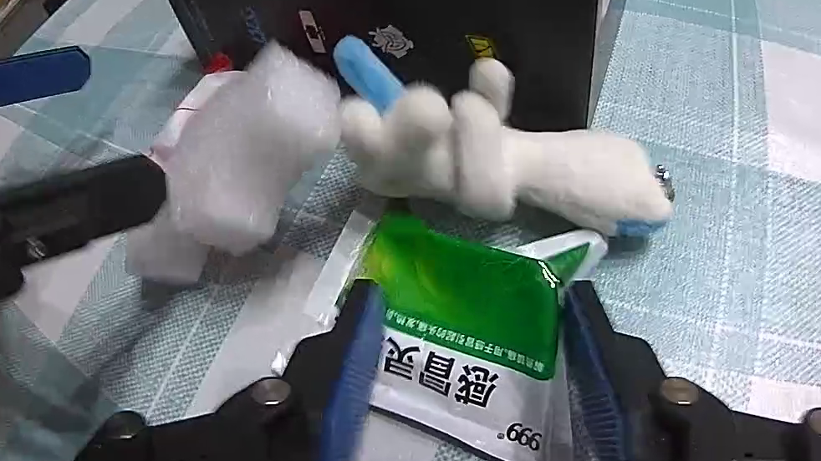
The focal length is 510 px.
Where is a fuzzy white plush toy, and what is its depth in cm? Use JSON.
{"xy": [408, 139], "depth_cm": 12.6}
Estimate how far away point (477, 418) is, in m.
0.118
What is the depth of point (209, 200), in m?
0.115
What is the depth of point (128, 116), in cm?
21.9
